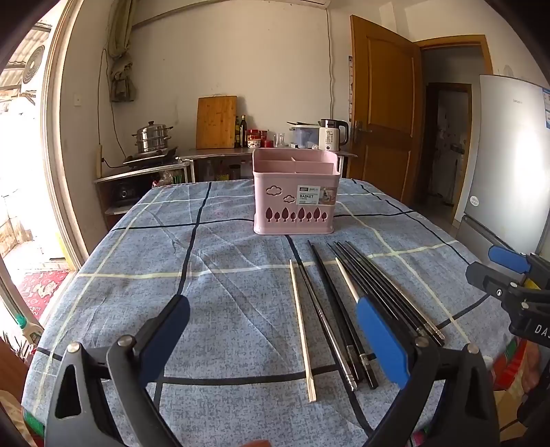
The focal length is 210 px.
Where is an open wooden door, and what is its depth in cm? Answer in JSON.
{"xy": [384, 110], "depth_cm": 126.9}
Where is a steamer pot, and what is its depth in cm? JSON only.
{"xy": [153, 137], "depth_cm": 114.2}
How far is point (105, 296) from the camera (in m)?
0.21
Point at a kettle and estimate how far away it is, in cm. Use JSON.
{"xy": [331, 134], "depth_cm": 123.6}
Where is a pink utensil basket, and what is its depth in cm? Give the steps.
Position in the image: (295, 196)
Edge pixels: (254, 191), (337, 190)
Apparent span = √((337 - 254)² + (191 - 190)²) = 83 px
Real span ≈ 13.8 cm
Depth = focal length · real span / apparent span = 210 · 13.8 / 83 = 34.9 cm
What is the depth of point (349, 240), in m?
0.35
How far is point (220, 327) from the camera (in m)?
0.20
